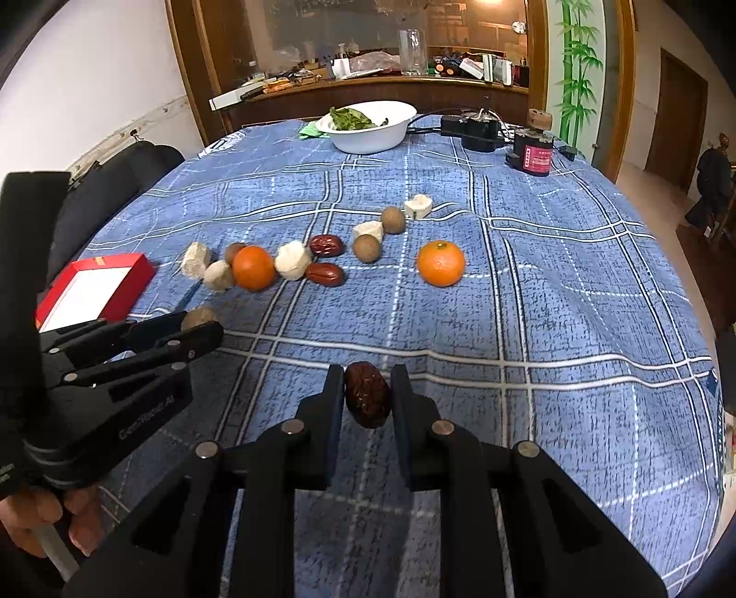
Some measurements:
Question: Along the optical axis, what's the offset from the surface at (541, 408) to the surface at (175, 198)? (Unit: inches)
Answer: ~10.7 in.

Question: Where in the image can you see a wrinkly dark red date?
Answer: (368, 399)

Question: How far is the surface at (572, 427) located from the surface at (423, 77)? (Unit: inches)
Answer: ~29.7 in.

